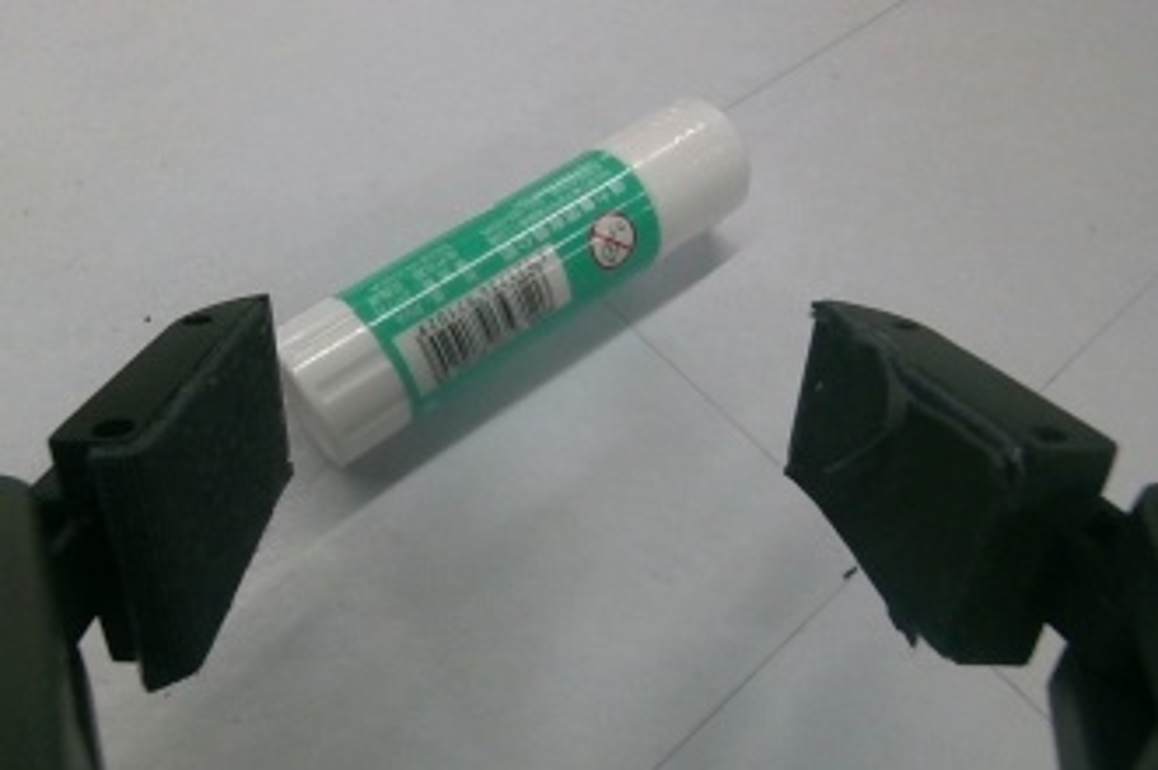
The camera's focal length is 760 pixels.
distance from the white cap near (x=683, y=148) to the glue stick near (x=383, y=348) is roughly 70 millimeters
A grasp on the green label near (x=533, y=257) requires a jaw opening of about 21 millimeters.
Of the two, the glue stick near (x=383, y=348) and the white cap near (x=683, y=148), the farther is the white cap.
